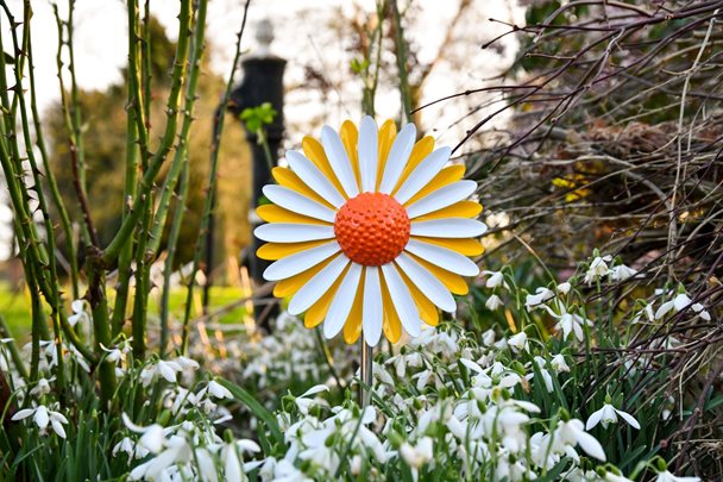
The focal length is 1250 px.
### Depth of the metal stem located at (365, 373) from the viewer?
99.5 cm.

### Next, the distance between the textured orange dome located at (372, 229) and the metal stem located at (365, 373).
11.6 cm.

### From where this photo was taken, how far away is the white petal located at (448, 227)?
99.9 cm.

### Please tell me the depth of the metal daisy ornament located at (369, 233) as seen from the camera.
97.8 cm.

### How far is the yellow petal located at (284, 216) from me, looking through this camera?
100.8 cm.

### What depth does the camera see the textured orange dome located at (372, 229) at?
97.8 cm.

